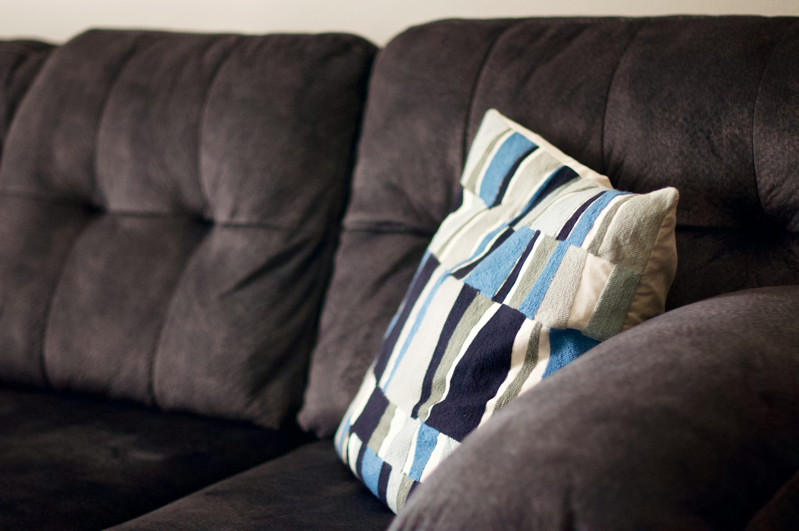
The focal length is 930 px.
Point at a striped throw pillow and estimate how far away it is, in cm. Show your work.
Pixel: (505, 301)
Endpoints: (355, 471), (607, 180)
Apparent size = sqrt((607 - 355)^2 + (471 - 180)^2) = 385 px
True size: about 42.0 cm
Depth = focal length * true size / apparent size = 930 * 42.0 / 385 = 101.5 cm
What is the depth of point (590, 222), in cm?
96.9
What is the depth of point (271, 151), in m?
1.392
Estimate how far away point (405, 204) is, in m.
1.329
